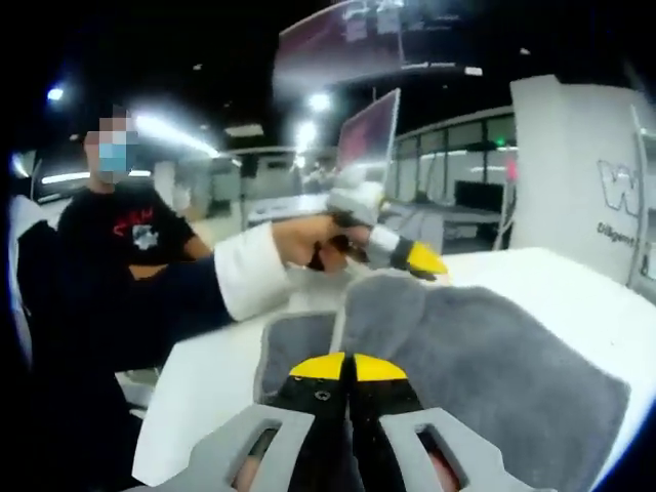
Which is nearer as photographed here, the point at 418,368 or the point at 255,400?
the point at 255,400

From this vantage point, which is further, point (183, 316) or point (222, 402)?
point (183, 316)

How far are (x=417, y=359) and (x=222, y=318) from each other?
23.4 cm

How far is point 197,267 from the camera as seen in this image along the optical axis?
244 mm

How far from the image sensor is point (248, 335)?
9.23 inches

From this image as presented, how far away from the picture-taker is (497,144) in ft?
7.854

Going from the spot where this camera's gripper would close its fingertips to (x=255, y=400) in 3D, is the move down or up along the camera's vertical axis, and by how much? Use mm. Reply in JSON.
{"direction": "down", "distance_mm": 68}

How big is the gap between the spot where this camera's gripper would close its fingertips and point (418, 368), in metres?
0.092

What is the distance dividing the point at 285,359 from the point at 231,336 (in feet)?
0.274

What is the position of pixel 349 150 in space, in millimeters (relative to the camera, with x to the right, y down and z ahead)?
(22, -294, 554)

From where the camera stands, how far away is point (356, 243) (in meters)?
0.272

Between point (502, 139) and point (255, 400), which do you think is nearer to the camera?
point (255, 400)

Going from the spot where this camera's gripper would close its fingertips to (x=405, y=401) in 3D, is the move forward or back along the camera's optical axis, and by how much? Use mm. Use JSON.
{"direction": "back", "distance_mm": 58}

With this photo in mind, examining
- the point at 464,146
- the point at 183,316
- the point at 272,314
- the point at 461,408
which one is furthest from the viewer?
the point at 464,146

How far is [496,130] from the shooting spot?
7.598 feet

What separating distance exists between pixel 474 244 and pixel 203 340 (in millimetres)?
2527

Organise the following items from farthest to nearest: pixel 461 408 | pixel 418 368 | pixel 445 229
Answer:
pixel 445 229, pixel 418 368, pixel 461 408

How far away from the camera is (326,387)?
0.082m

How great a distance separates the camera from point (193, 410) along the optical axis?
0.390 feet

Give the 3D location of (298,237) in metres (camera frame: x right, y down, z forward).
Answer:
(-0.056, -0.025, 0.285)

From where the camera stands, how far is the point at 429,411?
2.42 inches

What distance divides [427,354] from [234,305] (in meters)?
0.227

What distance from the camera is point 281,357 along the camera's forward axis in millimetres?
199

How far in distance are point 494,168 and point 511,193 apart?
110.2 cm

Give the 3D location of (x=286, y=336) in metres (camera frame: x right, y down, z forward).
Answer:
(-0.062, 0.092, 0.231)

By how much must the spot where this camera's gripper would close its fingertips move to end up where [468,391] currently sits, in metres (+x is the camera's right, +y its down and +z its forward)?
(0.106, 0.068, 0.018)

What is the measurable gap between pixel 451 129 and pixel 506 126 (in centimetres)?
123.0
